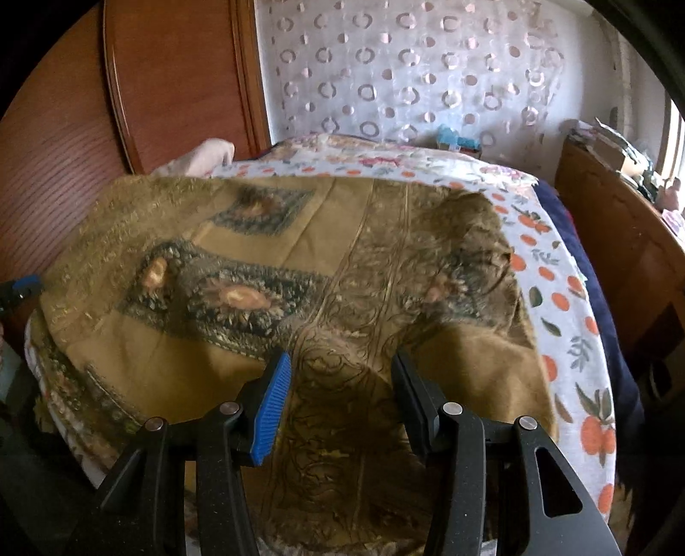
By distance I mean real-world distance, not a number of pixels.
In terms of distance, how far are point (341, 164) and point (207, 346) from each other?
1.173 m

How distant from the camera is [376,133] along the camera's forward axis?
69.86 inches

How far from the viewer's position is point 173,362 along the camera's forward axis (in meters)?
0.153

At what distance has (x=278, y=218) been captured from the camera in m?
0.268

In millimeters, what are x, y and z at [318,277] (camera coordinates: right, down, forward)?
(-18, -11, 205)

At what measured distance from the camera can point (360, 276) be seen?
0.665ft

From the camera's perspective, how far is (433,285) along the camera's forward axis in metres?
0.185

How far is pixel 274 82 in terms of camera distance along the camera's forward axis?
1.619m

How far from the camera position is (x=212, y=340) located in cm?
16.1

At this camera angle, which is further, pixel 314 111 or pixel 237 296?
pixel 314 111

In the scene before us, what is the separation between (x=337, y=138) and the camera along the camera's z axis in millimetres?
1341

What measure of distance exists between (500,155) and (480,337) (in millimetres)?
2063

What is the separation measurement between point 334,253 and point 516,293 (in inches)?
5.93

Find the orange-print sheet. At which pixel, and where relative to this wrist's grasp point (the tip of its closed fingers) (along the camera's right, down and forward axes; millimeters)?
[570, 325], offset (193, -8, 35)

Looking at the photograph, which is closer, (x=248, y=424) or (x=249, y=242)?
(x=248, y=424)

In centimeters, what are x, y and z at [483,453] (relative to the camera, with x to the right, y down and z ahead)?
(3.8, 4.3, 5.4)

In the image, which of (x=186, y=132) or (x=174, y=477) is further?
(x=186, y=132)

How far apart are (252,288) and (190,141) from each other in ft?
3.274
